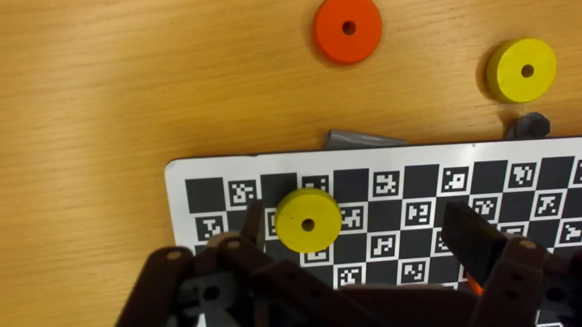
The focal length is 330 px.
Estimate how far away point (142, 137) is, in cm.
19.0
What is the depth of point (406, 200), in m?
0.191
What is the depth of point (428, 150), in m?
0.183
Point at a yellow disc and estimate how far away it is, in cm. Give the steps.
Position in the image: (309, 210)
Edges: (281, 241), (334, 200)
Size in pixels = sqrt((334 - 281)^2 + (241 - 200)^2) = 67 px
Physical size: about 3.7 cm
Depth = focal length * physical size / size in pixels = 330 * 3.7 / 67 = 18.2 cm
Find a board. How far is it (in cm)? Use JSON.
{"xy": [384, 215], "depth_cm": 19.3}
